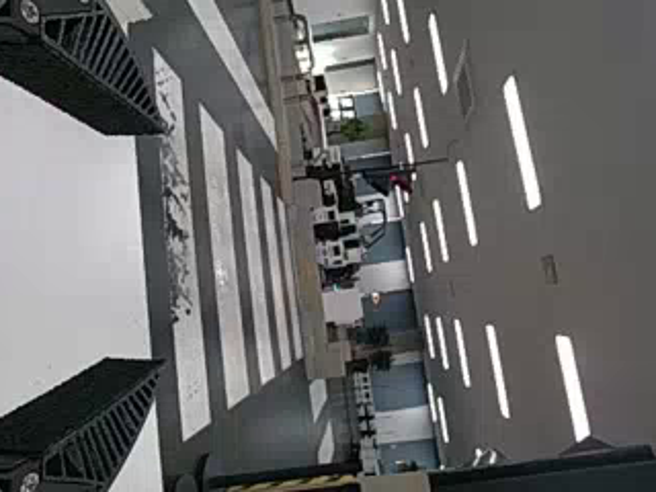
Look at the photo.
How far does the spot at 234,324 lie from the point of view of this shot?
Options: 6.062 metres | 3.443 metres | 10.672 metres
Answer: 3.443 metres
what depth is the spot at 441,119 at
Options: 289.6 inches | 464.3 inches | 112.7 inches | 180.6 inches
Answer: 289.6 inches
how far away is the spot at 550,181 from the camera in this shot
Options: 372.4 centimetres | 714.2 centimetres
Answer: 372.4 centimetres
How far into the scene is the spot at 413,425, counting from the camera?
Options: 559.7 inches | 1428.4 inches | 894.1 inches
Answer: 559.7 inches
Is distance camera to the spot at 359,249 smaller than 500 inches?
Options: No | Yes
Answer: Yes
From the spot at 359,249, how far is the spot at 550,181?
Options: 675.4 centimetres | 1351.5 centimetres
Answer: 675.4 centimetres
